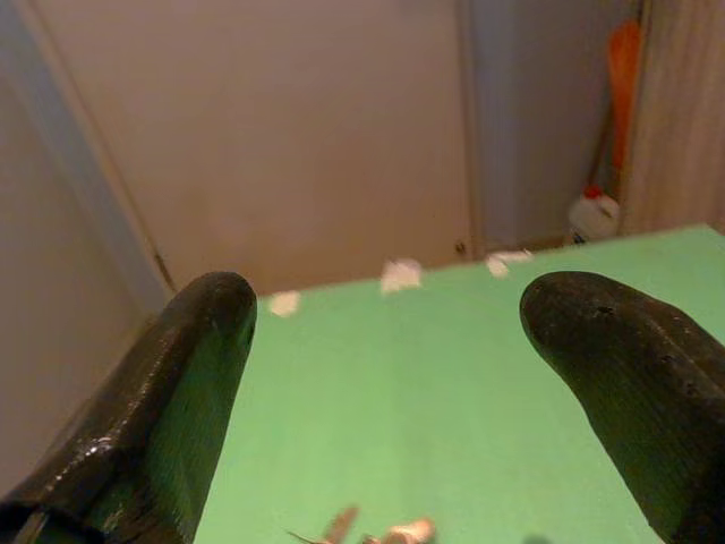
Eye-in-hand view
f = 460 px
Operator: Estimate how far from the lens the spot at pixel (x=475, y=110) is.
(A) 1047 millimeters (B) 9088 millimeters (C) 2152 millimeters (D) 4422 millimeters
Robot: (A) 1047 millimeters
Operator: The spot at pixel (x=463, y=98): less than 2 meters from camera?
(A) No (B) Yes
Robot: (B) Yes
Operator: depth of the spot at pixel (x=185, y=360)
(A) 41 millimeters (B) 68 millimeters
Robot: (B) 68 millimeters
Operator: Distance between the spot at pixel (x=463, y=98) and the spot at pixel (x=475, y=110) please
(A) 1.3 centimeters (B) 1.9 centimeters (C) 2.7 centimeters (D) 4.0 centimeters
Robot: (D) 4.0 centimeters
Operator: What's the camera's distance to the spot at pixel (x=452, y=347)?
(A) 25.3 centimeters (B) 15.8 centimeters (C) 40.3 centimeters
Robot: (C) 40.3 centimeters
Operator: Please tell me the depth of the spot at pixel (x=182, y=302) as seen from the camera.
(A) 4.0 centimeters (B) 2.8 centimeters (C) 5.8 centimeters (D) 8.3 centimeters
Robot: (D) 8.3 centimeters
